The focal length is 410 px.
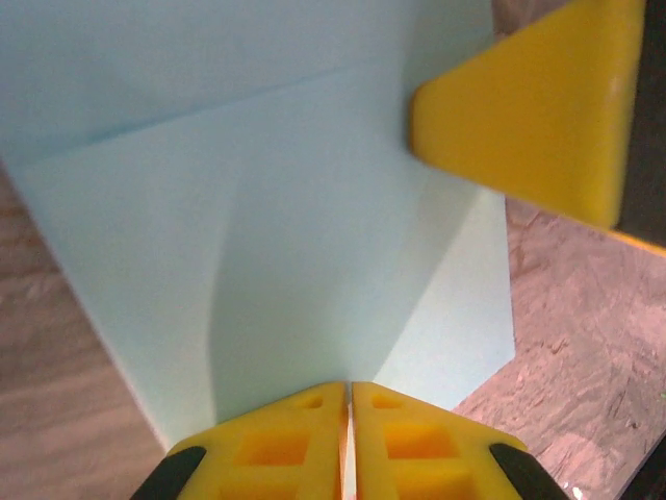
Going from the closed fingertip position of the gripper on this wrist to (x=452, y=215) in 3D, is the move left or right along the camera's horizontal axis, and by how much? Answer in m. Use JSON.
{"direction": "right", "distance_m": 0.027}

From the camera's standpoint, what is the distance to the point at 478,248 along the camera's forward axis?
0.11m

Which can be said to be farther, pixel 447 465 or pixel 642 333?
pixel 642 333

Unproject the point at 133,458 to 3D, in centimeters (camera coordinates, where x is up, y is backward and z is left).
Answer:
(-3.5, -6.9, 3.5)

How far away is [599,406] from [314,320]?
17.9 cm

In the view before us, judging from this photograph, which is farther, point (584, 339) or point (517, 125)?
point (584, 339)

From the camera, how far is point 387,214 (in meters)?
0.09

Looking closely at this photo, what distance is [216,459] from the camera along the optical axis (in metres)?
0.06

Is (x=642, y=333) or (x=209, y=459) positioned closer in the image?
(x=209, y=459)

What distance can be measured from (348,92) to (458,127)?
0.02 m

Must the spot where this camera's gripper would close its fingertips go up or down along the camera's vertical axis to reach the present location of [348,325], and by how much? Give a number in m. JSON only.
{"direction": "up", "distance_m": 0.019}

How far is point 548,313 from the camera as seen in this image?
0.464ft

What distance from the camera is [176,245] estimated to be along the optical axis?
6.5cm

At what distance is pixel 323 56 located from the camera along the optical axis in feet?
0.24

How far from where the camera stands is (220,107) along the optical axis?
64mm

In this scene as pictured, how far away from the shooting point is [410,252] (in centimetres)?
9.5

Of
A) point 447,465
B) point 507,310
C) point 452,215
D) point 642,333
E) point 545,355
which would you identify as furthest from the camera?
point 642,333

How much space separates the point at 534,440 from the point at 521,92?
0.14m

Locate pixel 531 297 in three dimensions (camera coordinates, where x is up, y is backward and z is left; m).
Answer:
(-0.015, -0.132, -0.063)

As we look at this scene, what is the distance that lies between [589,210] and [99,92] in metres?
0.07

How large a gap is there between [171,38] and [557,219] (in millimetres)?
121

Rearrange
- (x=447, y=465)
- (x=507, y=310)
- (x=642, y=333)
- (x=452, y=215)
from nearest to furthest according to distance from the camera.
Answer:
(x=447, y=465)
(x=452, y=215)
(x=507, y=310)
(x=642, y=333)

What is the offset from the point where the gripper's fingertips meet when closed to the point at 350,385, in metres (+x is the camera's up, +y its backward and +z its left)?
(0.004, 0.000, -0.001)

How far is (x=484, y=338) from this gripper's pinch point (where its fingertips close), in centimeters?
5.2

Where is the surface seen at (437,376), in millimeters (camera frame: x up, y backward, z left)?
(-34, -111, -27)

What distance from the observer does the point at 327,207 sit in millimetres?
79
